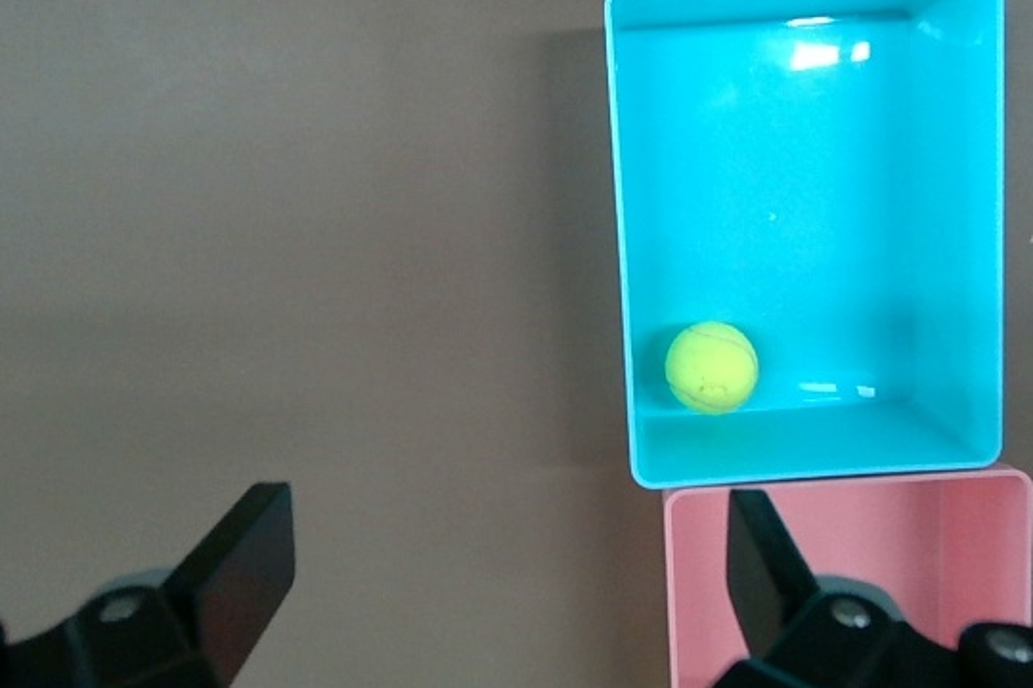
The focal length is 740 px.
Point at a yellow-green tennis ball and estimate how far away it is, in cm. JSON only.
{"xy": [710, 358], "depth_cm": 51.1}
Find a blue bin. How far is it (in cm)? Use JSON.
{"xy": [810, 117], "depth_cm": 55.2}
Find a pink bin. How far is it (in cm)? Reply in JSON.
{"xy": [940, 539], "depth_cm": 57.8}
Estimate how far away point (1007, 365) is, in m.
0.570
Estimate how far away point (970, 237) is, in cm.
48.6
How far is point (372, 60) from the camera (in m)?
0.550
